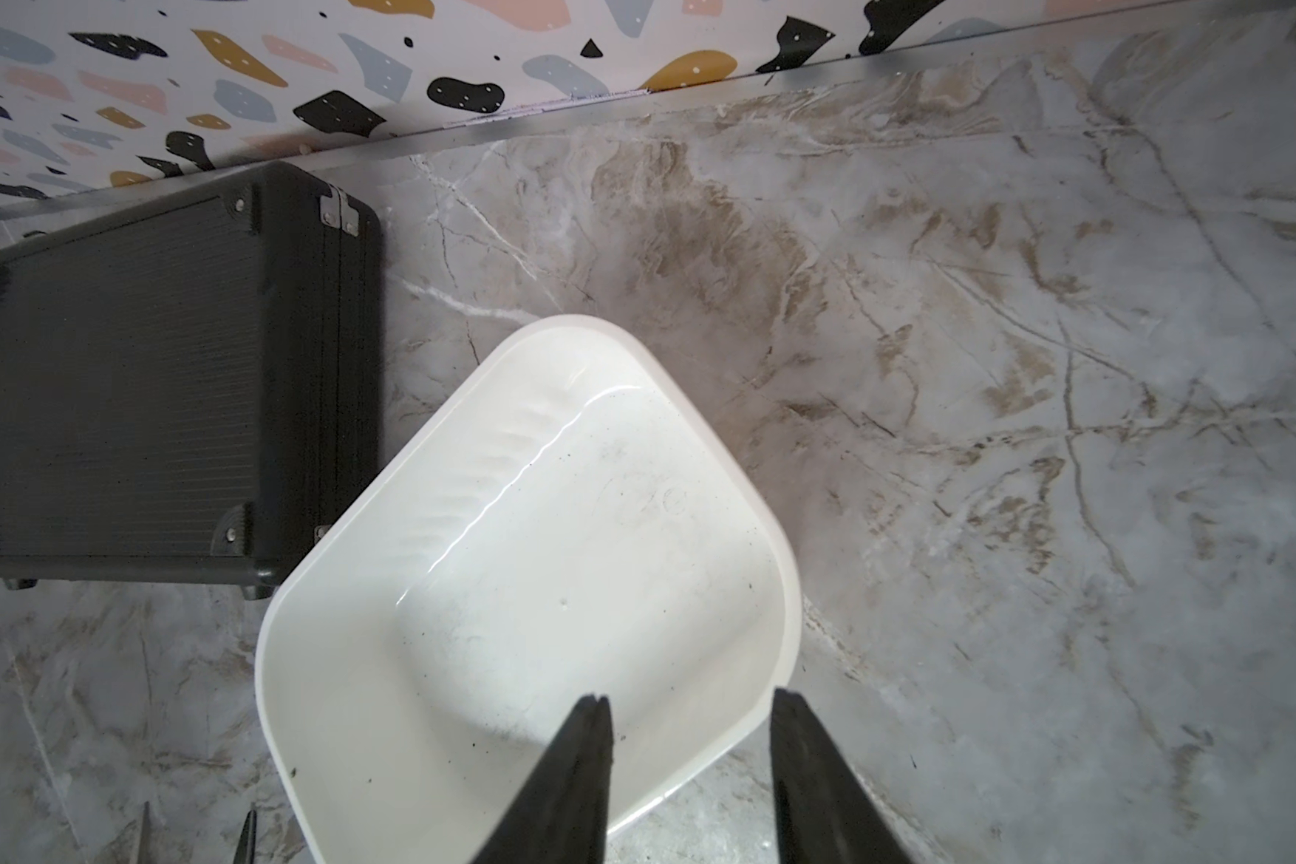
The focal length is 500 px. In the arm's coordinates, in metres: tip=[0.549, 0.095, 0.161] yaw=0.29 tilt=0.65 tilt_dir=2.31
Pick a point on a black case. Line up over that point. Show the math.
Black case: at (188, 321)
Going straight down, the gripper lands at: (792, 594)
Gap right in the image ≈ -0.313 m
Gap up in the image ≈ 0.128 m
Image right, in the arm's axes = (cos(yaw), sin(yaw)) = (cos(0.29), sin(0.29)) = (0.958, 0.286)
Image up, in the arm's axes = (-sin(yaw), cos(yaw)) = (-0.286, 0.958)
Move = gap right · image right + gap up · image up = -0.313 · (0.958, 0.286) + 0.128 · (-0.286, 0.958) = (-0.336, 0.033) m
Goal = tip + move = (0.549, 0.095) + (-0.336, 0.033) = (0.213, 0.128) m
Length of the move = √((-0.336)² + 0.033²) = 0.338 m
Lined up to begin with (within 0.02 m)? 0.338 ≥ 0.02, so no
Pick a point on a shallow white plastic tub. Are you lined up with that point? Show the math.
Shallow white plastic tub: at (562, 555)
Going straight down, the gripper lands at: (792, 594)
Gap right in the image ≈ -0.119 m
Gap up in the image ≈ 0.013 m
Image right, in the arm's axes = (cos(yaw), sin(yaw)) = (cos(0.29), sin(0.29)) = (0.958, 0.286)
Image up, in the arm's axes = (-sin(yaw), cos(yaw)) = (-0.286, 0.958)
Move = gap right · image right + gap up · image up = -0.119 · (0.958, 0.286) + 0.013 · (-0.286, 0.958) = (-0.118, -0.022) m
Goal = tip + move = (0.549, 0.095) + (-0.118, -0.022) = (0.431, 0.073) m
Length of the move = √((-0.118)² + (-0.022)²) = 0.120 m
Lined up (within 0.02 m)? 0.120 ≥ 0.02, so no
